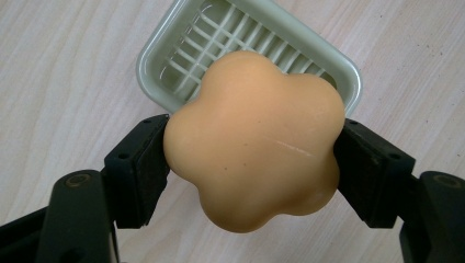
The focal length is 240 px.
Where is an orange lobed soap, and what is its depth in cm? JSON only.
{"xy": [250, 136], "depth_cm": 7.7}
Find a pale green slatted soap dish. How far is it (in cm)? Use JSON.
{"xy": [207, 29], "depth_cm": 15.4}
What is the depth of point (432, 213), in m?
0.057
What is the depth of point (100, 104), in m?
0.162
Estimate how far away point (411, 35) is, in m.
0.177
